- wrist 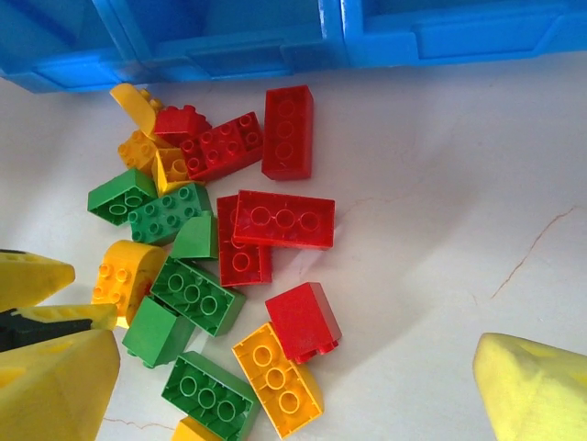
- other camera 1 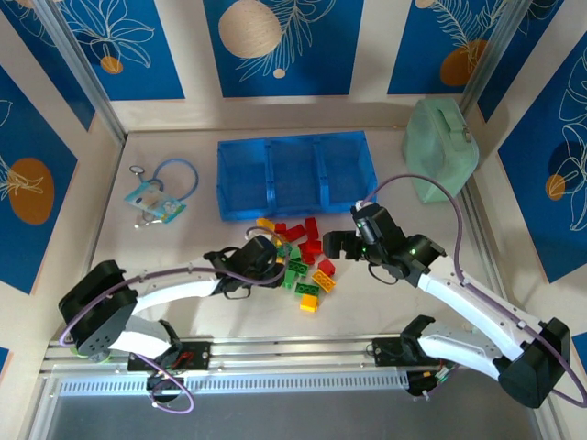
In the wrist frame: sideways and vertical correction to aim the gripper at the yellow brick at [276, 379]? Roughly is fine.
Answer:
0.01 m to the left and 0.12 m down to line up with the yellow brick at [276, 379].
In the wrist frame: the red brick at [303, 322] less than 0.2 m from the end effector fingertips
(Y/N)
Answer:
Y
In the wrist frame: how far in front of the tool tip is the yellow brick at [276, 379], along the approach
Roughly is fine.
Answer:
Roughly 0.09 m.
